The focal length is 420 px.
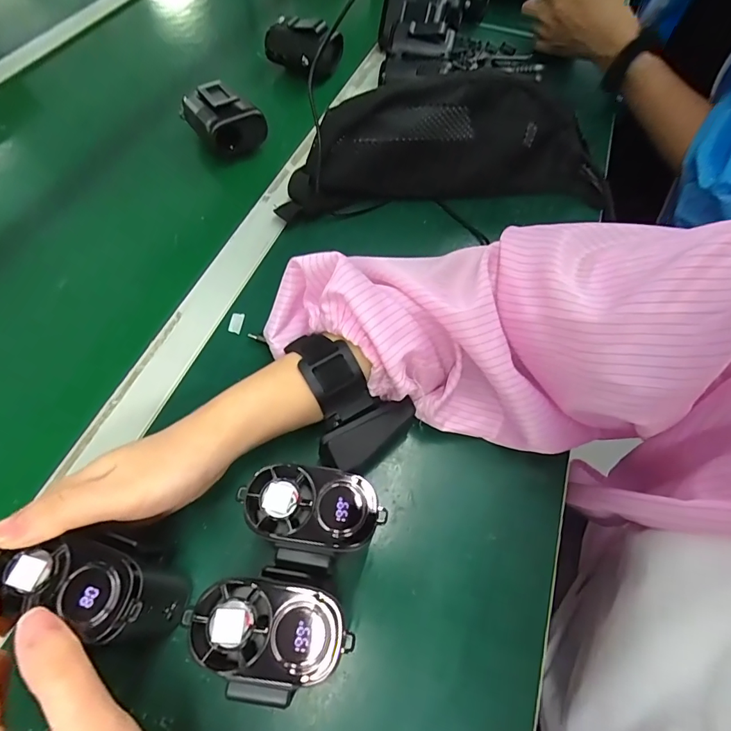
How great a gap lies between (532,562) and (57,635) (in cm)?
25.4

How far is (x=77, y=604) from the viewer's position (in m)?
0.185

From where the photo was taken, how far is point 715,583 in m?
0.191

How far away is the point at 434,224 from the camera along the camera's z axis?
430mm

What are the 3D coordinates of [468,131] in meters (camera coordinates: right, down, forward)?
(0.097, -0.222, 0.401)

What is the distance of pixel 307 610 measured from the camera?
19.0 cm

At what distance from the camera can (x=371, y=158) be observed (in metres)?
0.405

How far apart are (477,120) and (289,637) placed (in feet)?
1.405

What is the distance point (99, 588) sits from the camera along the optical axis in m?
0.189

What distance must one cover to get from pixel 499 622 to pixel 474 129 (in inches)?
15.98

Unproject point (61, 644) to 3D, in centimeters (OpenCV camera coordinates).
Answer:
(-12.4, 11.3, 17.3)

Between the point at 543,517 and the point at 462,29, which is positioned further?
the point at 462,29

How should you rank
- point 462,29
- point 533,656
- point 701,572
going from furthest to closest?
point 462,29, point 533,656, point 701,572

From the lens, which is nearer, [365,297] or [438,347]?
[365,297]

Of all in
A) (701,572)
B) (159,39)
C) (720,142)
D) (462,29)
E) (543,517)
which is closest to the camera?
(701,572)

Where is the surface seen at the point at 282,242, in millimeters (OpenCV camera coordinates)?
(-80, -119, 408)

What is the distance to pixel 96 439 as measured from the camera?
30.4 centimetres

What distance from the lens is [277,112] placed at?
60.9cm

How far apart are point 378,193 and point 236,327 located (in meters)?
0.204

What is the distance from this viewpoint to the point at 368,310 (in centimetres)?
25.9

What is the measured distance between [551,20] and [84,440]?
0.696 meters

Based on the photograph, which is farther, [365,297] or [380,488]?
[380,488]

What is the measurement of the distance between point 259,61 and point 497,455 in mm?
596
